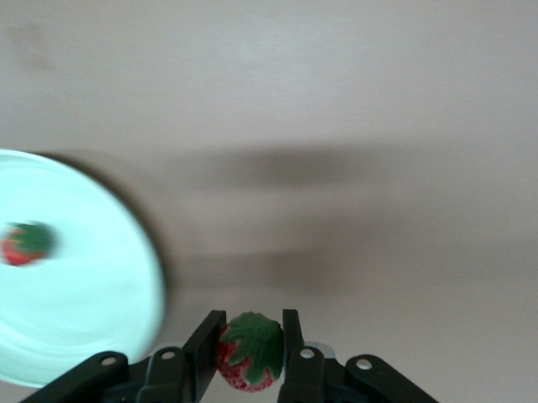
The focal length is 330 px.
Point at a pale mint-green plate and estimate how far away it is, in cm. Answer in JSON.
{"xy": [88, 300], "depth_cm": 26.8}
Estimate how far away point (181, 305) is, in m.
0.273
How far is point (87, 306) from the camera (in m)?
0.270
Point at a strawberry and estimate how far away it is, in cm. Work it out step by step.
Pixel: (27, 243)
Edge pixels: (26, 224), (26, 263)
Apparent span = 263 - 224 = 39 px
True span ~ 2.8 cm
Depth = focal length * true span / apparent span = 330 * 2.8 / 39 = 23.7 cm
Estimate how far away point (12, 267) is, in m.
0.264
